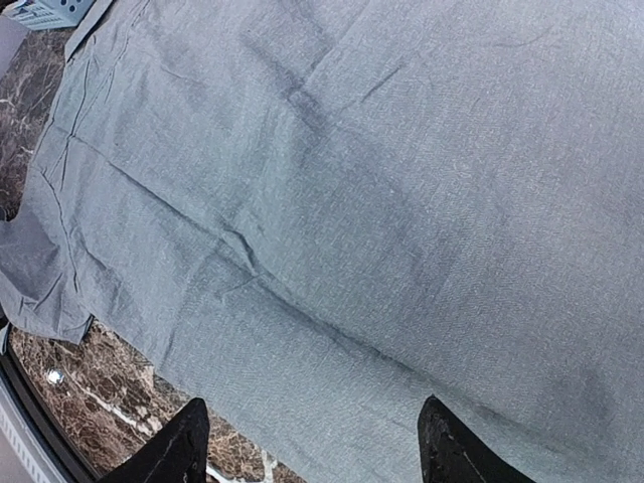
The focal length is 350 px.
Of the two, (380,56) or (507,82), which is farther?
(380,56)

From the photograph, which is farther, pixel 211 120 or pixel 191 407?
pixel 211 120

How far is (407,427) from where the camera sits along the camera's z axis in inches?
5.69

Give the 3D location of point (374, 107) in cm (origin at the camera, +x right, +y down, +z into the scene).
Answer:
(3.3, -7.2, 17.1)

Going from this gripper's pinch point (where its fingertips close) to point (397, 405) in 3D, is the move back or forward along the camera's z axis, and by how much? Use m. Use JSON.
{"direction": "forward", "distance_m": 0.053}

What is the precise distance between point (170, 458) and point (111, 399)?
0.192 m

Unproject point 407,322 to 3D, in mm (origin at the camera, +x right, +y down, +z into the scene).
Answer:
(43, 37, 151)

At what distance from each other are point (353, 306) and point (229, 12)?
22.3 cm

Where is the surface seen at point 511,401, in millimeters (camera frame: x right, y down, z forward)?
(94, 75, 133)

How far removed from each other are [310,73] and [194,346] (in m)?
0.171

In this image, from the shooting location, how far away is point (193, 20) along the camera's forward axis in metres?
0.223

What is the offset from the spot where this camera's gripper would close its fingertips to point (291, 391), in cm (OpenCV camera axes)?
(-1.1, 2.3, 7.0)

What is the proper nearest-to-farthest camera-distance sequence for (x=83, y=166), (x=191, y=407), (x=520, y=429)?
1. (x=191, y=407)
2. (x=520, y=429)
3. (x=83, y=166)

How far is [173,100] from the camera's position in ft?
0.691

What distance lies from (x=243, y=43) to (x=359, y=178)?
0.422 ft

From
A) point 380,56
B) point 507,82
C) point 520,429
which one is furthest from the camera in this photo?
point 380,56

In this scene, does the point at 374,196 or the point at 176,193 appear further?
the point at 176,193

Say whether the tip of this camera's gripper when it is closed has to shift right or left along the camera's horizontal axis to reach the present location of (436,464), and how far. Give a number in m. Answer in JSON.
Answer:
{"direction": "right", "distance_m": 0.034}

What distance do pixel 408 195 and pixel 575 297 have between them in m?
0.098

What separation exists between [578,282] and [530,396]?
5.9cm

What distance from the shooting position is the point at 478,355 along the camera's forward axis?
5.52 inches

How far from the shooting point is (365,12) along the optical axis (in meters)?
0.183

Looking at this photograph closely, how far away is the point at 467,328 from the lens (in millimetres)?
143

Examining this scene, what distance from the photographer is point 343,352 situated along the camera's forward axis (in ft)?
0.514

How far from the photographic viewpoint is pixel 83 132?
0.787 ft

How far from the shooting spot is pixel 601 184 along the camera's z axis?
5.30 inches

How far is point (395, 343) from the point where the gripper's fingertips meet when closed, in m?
0.069
